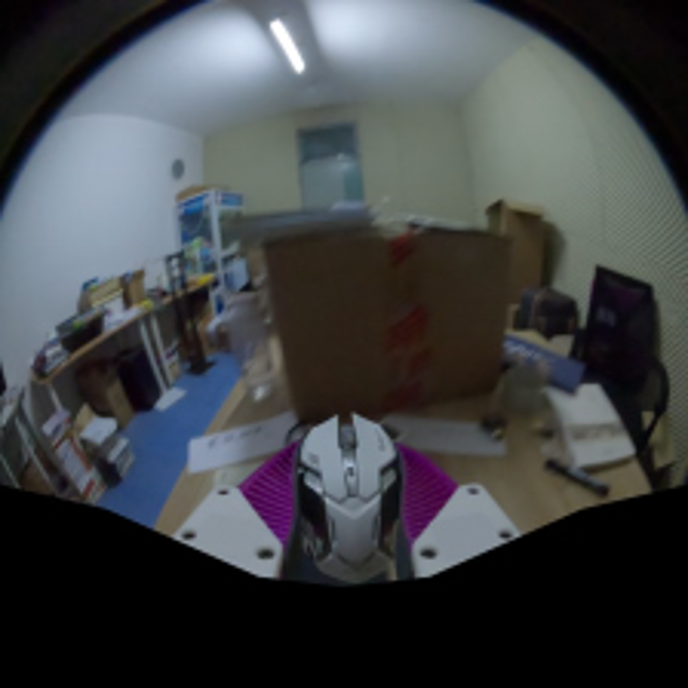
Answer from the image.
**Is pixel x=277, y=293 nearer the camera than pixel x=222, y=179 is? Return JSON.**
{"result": true}

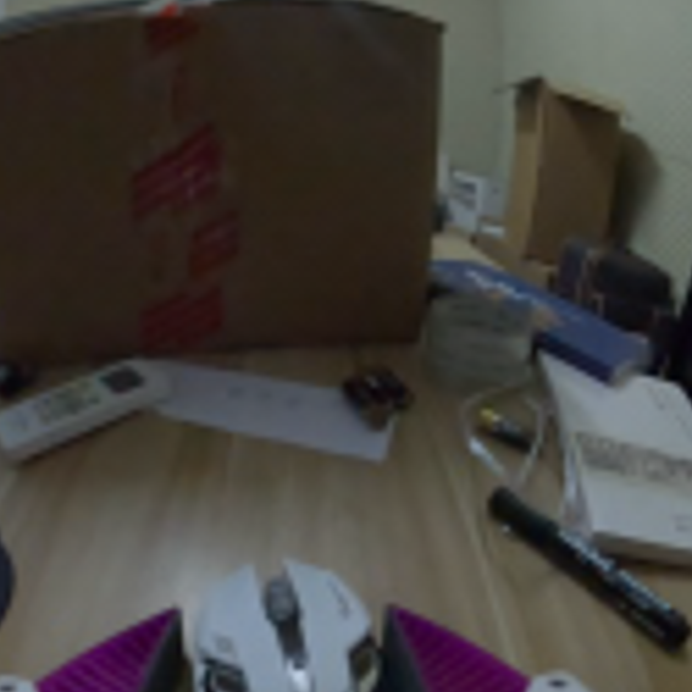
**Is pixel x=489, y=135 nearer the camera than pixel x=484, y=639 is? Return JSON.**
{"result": false}

